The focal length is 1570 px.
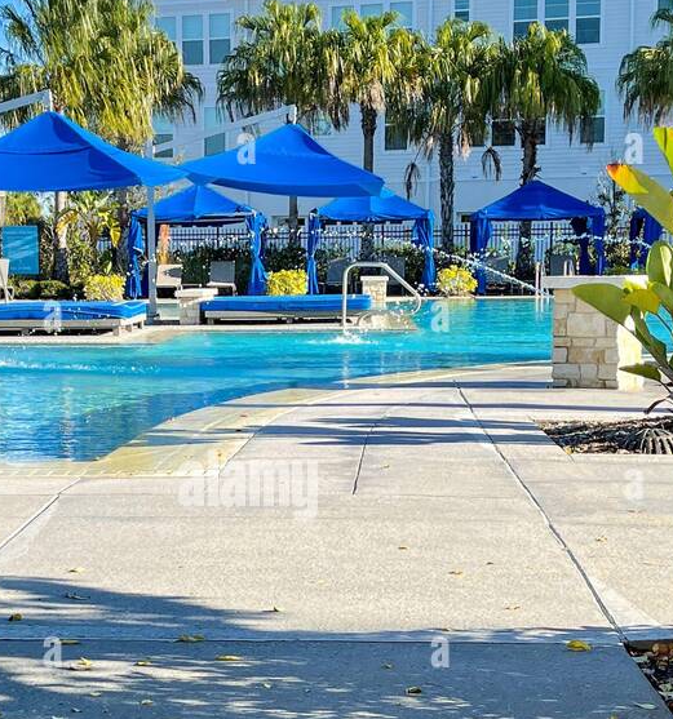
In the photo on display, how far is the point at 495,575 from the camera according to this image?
25.9 feet

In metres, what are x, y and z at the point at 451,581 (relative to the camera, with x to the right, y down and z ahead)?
(0.57, 1.09, 7.71)

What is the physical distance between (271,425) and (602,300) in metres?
3.26

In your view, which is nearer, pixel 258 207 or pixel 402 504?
pixel 402 504

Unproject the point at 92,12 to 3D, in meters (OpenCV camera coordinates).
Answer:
(-6.95, -9.76, 45.66)

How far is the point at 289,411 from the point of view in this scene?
1574cm

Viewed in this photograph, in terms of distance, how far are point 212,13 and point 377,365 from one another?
40.5 m

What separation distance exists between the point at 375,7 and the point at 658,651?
54.6 meters

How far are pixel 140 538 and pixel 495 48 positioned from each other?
43.6m

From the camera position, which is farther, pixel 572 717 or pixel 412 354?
pixel 412 354

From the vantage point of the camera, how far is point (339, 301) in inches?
1284

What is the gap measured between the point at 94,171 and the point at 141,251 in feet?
54.2

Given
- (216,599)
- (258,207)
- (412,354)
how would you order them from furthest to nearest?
(258,207)
(412,354)
(216,599)

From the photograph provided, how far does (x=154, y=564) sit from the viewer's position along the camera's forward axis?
8.10 m

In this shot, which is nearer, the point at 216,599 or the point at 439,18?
the point at 216,599

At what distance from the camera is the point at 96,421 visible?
16.5 meters

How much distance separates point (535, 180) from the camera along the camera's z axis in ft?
163

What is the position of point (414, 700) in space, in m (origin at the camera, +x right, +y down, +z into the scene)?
(0.29, 1.24, 5.67)

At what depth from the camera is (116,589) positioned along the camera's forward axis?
24.7 ft

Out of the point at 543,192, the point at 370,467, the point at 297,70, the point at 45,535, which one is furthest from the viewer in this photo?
the point at 297,70

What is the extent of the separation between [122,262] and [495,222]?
728 inches

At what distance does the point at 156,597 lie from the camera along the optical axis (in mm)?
7359

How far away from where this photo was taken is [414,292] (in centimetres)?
3262
